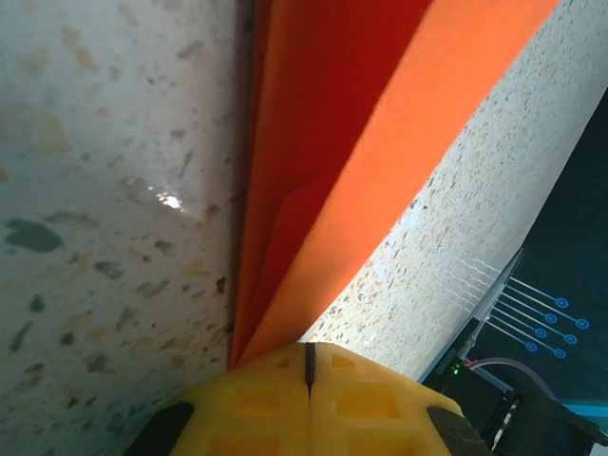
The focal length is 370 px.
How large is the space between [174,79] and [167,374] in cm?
4.7

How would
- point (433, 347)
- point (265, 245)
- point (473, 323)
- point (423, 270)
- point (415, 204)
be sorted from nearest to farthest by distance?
point (265, 245) < point (415, 204) < point (423, 270) < point (433, 347) < point (473, 323)

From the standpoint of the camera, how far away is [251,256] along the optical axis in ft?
0.192

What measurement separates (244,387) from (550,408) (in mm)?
403

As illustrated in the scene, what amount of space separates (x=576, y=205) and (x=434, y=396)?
63.1 cm

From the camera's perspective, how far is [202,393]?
6.5cm

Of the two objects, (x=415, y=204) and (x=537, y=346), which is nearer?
(x=415, y=204)

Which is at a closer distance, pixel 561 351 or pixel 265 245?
pixel 265 245

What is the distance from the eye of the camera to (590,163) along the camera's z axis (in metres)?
0.528

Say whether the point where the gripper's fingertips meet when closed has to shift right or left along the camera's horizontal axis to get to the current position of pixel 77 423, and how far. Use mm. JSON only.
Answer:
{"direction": "left", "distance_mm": 33}

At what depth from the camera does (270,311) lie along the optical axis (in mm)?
66

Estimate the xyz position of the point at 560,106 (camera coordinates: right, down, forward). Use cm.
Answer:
(16.7, -7.9, 23.9)

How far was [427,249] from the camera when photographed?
0.149 metres

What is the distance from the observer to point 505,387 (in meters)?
0.399

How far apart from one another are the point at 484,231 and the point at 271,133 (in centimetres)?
22.3

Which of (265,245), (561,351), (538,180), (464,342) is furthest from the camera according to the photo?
(561,351)

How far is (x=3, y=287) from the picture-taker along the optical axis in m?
0.036

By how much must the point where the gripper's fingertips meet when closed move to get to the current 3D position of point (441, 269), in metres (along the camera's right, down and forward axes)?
(0.069, -0.013, 0.095)

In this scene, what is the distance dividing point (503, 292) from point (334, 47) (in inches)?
29.02

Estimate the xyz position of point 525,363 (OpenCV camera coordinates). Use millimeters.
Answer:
(417, 256, 688)

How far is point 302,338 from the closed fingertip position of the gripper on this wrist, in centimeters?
0.6

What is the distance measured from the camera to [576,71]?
0.727 feet

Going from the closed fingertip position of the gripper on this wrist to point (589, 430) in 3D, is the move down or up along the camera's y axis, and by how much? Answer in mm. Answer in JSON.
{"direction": "down", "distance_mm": 149}

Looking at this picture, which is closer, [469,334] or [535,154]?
[535,154]

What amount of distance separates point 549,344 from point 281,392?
75.1 centimetres

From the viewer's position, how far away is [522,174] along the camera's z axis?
0.247m

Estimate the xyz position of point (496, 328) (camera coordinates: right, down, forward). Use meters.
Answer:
(0.369, 0.193, 0.704)
